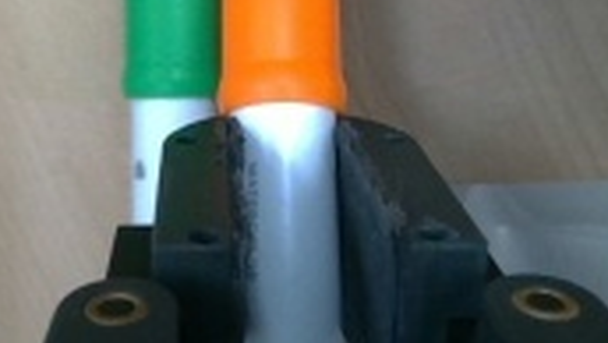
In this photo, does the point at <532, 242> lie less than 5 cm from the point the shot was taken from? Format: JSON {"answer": false}
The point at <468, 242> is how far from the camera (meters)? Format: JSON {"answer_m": 0.074}
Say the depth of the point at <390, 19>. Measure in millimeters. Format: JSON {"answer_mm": 127}
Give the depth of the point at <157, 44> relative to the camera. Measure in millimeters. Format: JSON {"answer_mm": 120}
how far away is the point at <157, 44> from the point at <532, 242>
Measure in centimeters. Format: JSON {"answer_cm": 6.7}
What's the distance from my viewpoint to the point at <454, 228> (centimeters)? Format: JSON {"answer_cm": 7.6}
